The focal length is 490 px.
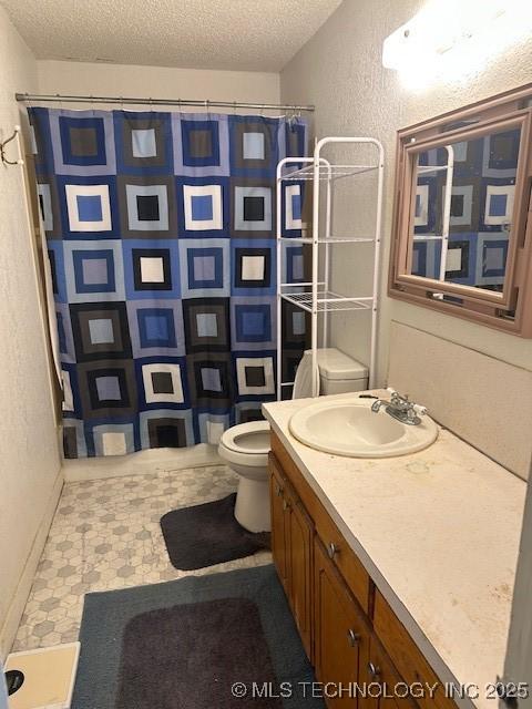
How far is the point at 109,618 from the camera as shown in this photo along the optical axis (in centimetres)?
186

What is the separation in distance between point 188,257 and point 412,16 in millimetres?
1510

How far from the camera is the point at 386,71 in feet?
5.93

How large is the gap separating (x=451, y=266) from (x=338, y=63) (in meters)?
1.26

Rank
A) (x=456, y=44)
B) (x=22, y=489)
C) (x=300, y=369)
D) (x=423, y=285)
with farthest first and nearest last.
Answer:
(x=300, y=369) > (x=22, y=489) > (x=423, y=285) > (x=456, y=44)

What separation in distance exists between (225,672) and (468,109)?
1.90 metres

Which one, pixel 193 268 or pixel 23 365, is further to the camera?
pixel 193 268

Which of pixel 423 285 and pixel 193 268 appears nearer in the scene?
pixel 423 285

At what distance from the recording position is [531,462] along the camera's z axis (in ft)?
1.40

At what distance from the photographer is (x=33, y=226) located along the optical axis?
2539 mm

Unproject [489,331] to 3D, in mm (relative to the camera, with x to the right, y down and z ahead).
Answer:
(629, -64, 1377)

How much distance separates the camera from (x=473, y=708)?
2.32 feet

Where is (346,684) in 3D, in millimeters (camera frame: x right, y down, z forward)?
(203, 834, 1235)

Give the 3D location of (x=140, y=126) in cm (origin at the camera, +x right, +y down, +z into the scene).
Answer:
(-64, -115, 247)

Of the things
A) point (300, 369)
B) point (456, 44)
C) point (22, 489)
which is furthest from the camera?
point (300, 369)

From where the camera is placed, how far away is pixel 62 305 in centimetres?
258

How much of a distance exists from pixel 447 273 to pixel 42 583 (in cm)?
203

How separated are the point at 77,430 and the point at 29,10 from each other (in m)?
2.03

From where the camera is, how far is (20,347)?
2174 mm

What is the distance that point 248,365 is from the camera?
2873 mm

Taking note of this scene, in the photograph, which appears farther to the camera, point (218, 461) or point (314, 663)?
point (218, 461)

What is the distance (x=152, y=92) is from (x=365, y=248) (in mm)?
1681

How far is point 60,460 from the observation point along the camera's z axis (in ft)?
9.32
